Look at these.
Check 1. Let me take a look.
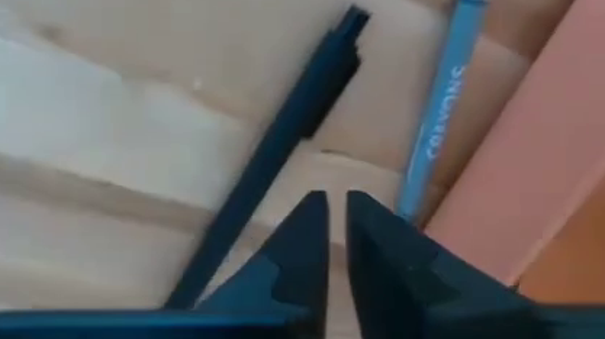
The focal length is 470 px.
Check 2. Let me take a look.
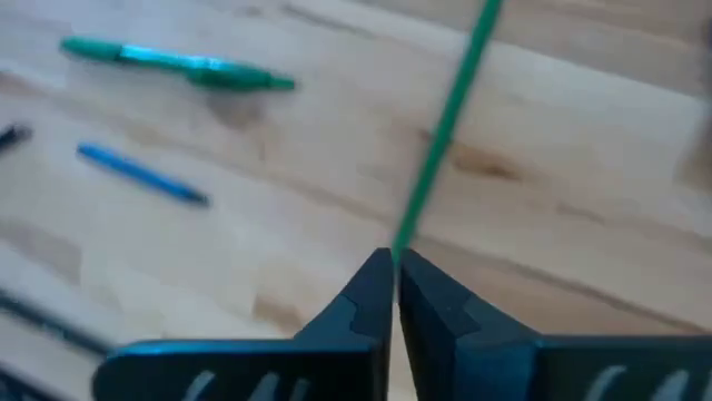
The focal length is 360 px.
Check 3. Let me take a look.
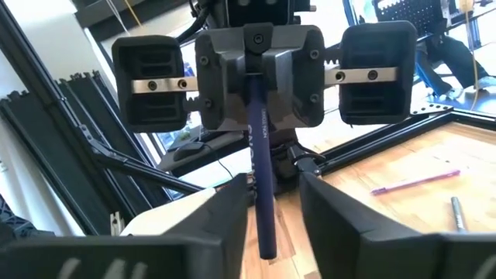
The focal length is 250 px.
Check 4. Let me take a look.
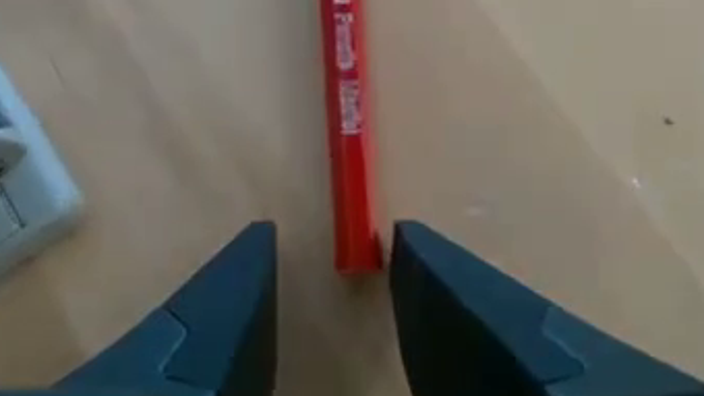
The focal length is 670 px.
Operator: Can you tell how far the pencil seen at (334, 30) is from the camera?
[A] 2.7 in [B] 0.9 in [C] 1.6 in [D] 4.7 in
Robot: [D]
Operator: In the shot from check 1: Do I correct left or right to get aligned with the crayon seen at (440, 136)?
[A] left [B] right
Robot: [B]
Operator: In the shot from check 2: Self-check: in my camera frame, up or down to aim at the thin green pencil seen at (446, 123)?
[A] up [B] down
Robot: [A]
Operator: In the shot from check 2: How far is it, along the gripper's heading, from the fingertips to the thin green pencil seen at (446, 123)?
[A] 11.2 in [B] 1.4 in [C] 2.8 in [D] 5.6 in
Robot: [C]
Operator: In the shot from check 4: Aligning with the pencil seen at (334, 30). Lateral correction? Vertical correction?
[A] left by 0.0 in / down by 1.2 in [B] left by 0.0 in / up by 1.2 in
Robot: [B]
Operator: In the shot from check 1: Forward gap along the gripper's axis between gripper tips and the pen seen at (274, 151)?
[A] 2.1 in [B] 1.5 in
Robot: [B]
